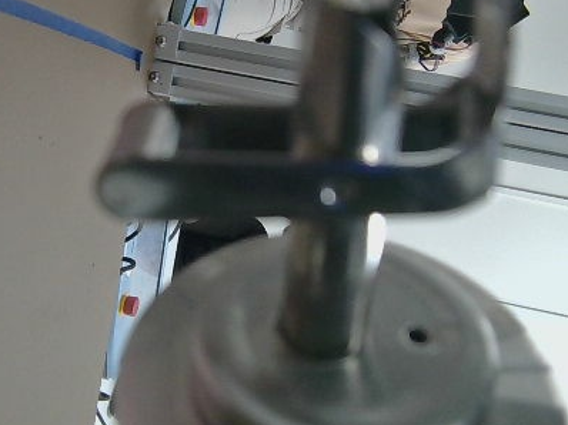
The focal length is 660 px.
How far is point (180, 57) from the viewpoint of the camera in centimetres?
59.2

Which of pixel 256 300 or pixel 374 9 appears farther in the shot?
pixel 256 300

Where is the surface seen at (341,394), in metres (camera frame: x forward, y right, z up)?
(0.132, 0.011, -0.036)

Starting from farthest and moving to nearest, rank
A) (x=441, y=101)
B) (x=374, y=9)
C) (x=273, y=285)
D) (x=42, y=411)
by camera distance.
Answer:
1. (x=42, y=411)
2. (x=273, y=285)
3. (x=441, y=101)
4. (x=374, y=9)

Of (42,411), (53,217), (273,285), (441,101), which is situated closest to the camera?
(441,101)

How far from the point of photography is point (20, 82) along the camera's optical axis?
0.379m

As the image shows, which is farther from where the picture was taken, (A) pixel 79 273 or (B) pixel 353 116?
(A) pixel 79 273

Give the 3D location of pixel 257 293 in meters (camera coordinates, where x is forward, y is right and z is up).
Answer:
(0.154, -0.006, -0.019)

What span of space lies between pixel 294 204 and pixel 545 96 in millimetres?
509

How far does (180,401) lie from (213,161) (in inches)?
2.03

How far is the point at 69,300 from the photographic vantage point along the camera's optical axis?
1.739ft

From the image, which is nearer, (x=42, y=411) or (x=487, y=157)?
(x=487, y=157)

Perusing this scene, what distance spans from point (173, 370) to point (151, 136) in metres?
0.051

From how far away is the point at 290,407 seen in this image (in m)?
0.128

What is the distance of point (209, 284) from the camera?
158 mm

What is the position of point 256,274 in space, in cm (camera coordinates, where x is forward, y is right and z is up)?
(15.9, -0.7, -1.5)

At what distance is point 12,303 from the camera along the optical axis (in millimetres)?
427

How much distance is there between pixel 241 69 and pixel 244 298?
46.2cm

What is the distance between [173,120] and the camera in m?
0.138

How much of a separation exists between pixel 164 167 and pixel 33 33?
0.308m

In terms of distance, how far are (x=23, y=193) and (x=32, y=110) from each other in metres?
0.053

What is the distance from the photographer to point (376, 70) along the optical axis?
114 millimetres

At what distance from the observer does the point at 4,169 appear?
38.2cm
